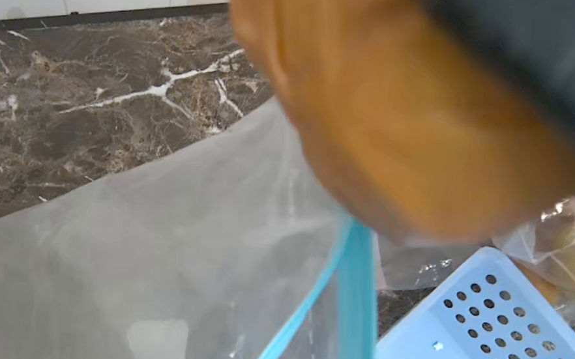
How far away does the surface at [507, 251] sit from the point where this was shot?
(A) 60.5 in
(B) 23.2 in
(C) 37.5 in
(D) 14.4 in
D
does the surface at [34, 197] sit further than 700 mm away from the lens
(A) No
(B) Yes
A
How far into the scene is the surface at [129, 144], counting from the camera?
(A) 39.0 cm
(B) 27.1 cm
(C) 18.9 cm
A
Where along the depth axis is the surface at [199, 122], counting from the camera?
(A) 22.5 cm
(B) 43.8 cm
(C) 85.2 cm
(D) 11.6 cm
B
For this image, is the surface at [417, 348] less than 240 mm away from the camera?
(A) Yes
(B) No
B
